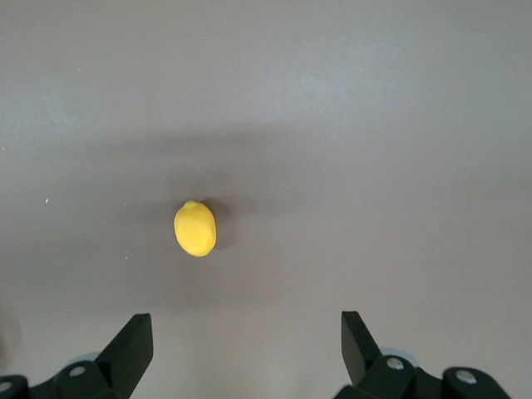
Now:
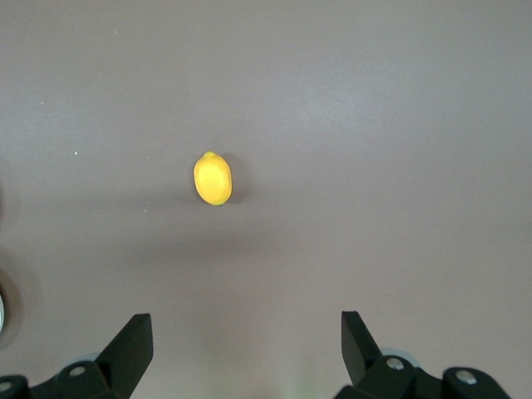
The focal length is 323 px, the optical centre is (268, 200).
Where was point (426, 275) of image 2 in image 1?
[422, 311]
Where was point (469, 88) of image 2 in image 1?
[469, 122]
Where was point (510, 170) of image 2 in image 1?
[511, 206]
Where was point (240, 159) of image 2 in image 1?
[224, 203]
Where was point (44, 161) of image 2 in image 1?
[13, 211]
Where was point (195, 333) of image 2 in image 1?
[188, 373]
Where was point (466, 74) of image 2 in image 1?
[467, 107]
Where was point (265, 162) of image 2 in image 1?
[251, 206]
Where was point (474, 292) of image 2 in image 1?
[470, 325]
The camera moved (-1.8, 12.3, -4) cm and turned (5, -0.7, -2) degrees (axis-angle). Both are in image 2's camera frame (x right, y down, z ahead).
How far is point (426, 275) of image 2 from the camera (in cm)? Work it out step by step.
Match in image 1: (422, 311)
Lens distortion: small
Corrected for the turn = (422, 311) rotated by (-5, 0.7, 2) degrees = (428, 350)
Shift in y = 350 - 275 = 75 px
Pixels from centre = 350 - 200 = 150 px
Depth = (focal length × move down - pixels from centre × move ahead) / shift = (323 × 12.3 - 150 × (-4)) / 75 = (3972.9 - (-600)) / 75 = 4572.9 / 75 = 61.0 cm
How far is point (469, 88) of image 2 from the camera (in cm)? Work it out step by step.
Match in image 1: (469, 122)
Lens distortion: small
Corrected for the turn = (469, 122) rotated by (-5, 0.7, 2) degrees = (473, 158)
Shift in y = 158 - 88 = 70 px
Pixels from centre = 158 - 200 = -42 px
Depth = (focal length × move down - pixels from centre × move ahead) / shift = (323 × 12.3 - (-42) × (-4)) / 70 = (3972.9 - 168) / 70 = 3804.9 / 70 = 54.4 cm
